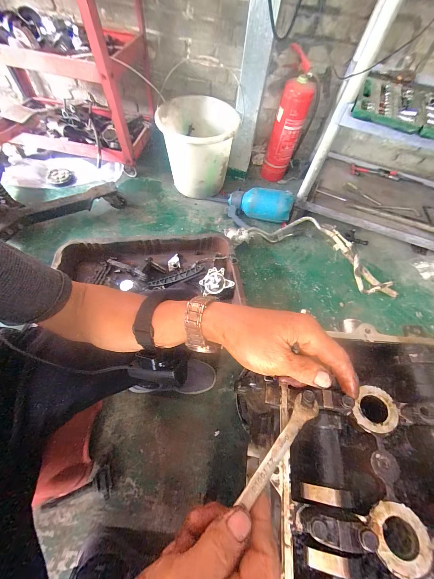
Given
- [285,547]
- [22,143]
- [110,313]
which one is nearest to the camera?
[285,547]

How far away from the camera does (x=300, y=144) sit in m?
1.082

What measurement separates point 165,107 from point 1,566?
1246 mm

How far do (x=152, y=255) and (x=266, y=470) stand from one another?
0.803 m

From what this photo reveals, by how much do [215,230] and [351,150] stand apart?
83.6 cm

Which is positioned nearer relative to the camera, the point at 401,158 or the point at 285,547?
the point at 285,547

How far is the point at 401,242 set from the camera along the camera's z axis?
101.1cm

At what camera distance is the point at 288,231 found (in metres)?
0.984

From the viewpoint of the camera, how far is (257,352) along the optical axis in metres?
0.185

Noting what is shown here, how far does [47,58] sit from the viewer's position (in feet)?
2.437

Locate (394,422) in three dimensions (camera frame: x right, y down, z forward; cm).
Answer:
(16.3, 12.3, 20.6)

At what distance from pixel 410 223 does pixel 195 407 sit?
1.070m

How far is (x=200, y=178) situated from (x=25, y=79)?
3.266ft

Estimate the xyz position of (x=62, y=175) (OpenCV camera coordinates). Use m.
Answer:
(-0.749, -0.549, 1.091)

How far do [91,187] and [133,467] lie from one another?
1.134m

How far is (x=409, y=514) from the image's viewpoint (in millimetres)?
176

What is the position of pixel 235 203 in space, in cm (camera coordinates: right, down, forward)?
(8.4, -40.0, 104.9)

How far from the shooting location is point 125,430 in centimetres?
63.1

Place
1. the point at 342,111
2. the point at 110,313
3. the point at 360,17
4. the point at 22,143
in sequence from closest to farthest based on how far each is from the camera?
1. the point at 110,313
2. the point at 342,111
3. the point at 360,17
4. the point at 22,143

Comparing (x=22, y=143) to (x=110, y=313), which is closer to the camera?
(x=110, y=313)

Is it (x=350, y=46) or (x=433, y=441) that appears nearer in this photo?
(x=433, y=441)

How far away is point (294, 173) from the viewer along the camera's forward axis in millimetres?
1175

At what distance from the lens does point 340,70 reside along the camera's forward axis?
0.956 metres
